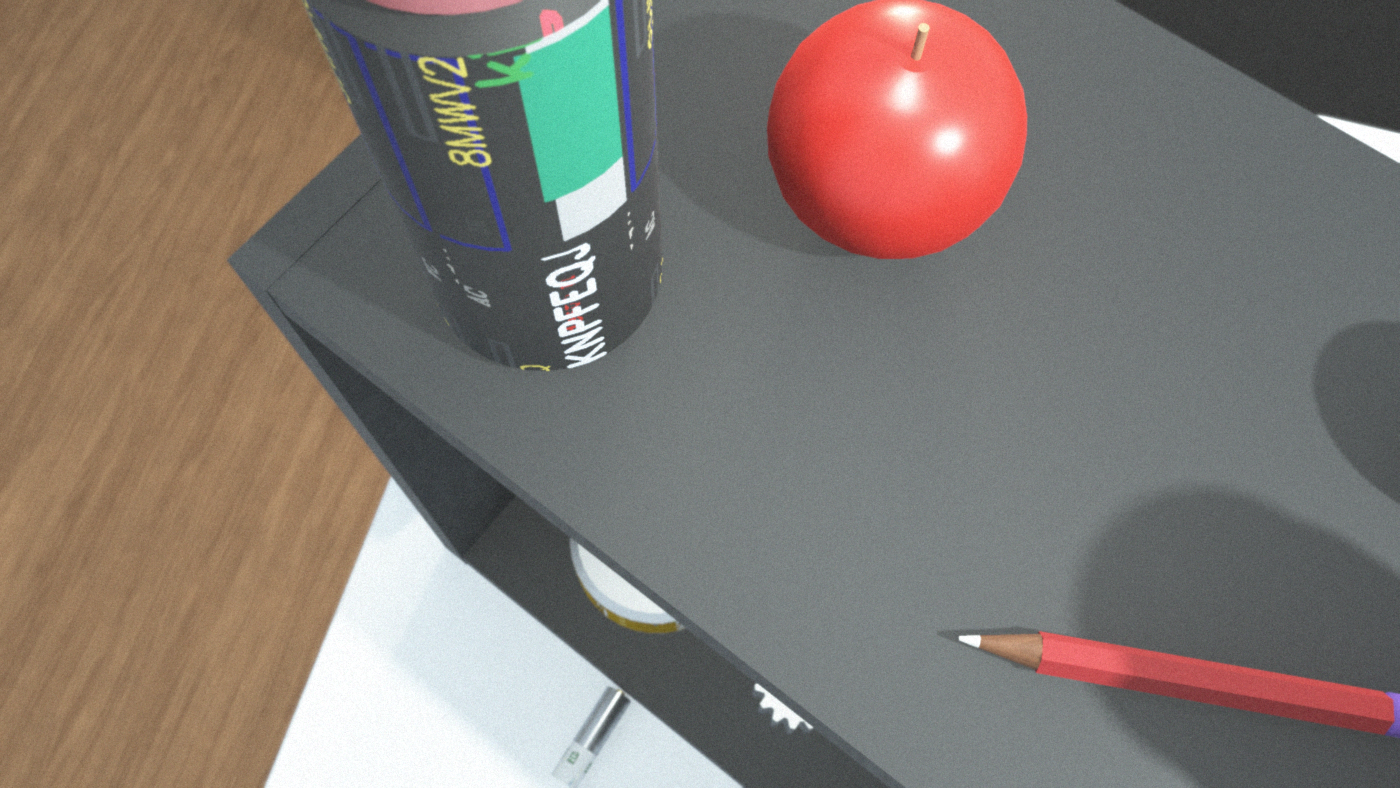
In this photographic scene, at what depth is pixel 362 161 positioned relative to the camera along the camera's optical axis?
335 mm

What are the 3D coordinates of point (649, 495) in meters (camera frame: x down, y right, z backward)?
(0.026, -0.013, -0.299)

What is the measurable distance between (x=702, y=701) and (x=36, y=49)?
5.603 feet

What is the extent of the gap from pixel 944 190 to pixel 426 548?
0.412 metres

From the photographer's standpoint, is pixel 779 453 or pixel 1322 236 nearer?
pixel 779 453

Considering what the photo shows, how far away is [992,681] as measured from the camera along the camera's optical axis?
0.924 ft

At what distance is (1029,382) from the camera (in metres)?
0.312

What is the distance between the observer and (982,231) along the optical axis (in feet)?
1.079

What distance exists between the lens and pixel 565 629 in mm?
582

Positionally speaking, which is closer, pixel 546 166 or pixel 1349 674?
pixel 546 166

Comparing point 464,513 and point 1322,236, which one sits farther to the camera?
point 464,513

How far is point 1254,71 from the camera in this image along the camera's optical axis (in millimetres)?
999

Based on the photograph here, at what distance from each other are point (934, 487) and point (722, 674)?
0.302m

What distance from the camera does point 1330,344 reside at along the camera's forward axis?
317mm

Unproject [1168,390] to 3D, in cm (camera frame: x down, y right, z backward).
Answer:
(-0.1, 12.6, -31.1)

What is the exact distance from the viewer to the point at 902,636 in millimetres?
286

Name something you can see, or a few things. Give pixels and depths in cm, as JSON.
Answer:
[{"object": "pencil", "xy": [1199, 680], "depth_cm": 27.3}]

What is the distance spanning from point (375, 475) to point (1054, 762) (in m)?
1.342
